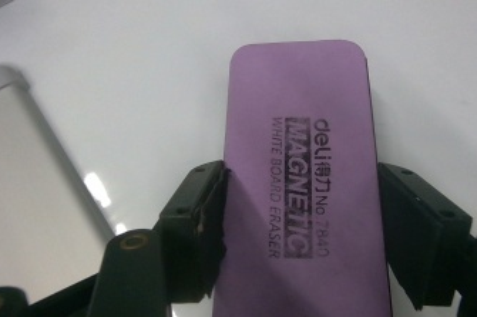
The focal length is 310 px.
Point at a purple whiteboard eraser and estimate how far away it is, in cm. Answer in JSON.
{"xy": [301, 289], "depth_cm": 7.9}
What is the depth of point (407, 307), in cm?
11.1
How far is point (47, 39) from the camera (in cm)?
16.1
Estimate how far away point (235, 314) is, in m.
0.079
